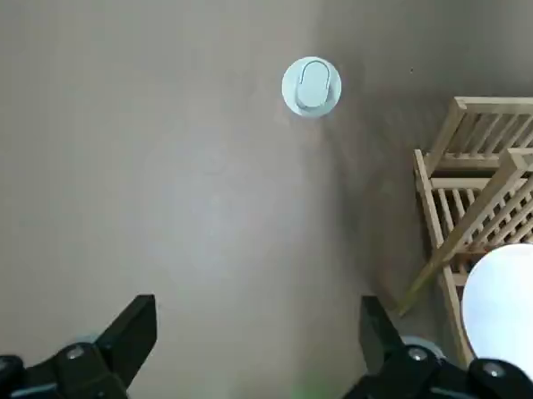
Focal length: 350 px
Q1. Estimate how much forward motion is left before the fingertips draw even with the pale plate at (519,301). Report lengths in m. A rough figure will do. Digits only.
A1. 0.27

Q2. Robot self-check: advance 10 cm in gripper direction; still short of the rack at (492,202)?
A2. yes

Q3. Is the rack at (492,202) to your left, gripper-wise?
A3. no

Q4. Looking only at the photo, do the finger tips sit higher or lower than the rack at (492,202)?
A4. lower

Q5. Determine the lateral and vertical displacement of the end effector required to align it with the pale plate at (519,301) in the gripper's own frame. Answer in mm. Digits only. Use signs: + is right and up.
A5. [306, -124]

